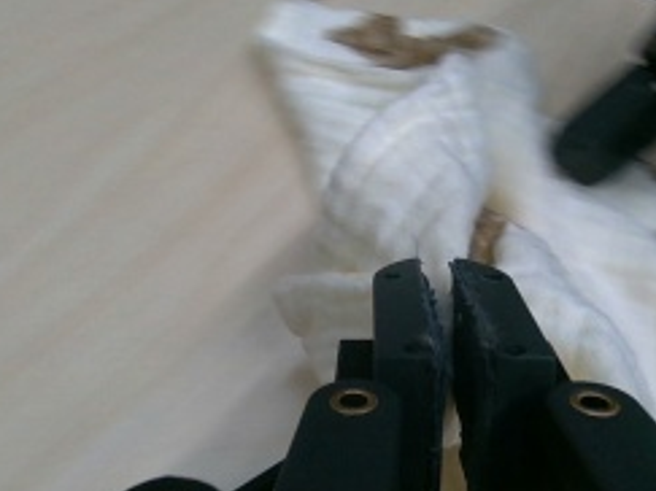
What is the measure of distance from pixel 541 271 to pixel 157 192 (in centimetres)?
13.5

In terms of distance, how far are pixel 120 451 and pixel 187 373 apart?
0.027 metres

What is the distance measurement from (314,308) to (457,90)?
0.092m

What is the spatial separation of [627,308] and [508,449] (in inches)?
4.62

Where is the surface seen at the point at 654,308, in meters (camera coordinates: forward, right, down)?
(0.170, 0.100, 0.019)

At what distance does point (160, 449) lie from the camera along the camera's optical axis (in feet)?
0.519

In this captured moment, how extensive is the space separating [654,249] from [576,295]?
0.202 feet

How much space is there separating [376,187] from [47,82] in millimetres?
162

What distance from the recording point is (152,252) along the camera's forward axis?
7.81 inches

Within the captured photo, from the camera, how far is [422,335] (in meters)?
0.081

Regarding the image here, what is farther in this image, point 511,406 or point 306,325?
point 306,325

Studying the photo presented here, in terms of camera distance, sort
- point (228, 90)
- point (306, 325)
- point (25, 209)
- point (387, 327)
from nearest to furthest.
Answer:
point (387, 327), point (306, 325), point (25, 209), point (228, 90)

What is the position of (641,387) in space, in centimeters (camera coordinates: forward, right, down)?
(14.1, 8.0, 3.6)

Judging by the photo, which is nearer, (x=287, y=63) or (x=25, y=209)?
(x=25, y=209)

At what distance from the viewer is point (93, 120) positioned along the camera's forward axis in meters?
0.238

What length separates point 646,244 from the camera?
0.182m

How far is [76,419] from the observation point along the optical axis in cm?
16.5

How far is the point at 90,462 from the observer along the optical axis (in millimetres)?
157

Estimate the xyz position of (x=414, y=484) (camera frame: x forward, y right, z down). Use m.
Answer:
(0.076, 0.012, 0.032)

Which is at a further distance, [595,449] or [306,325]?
[306,325]

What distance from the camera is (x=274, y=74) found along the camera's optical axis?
0.834 feet

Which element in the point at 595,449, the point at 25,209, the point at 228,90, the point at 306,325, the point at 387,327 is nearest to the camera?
the point at 595,449

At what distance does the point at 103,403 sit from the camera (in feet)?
0.548
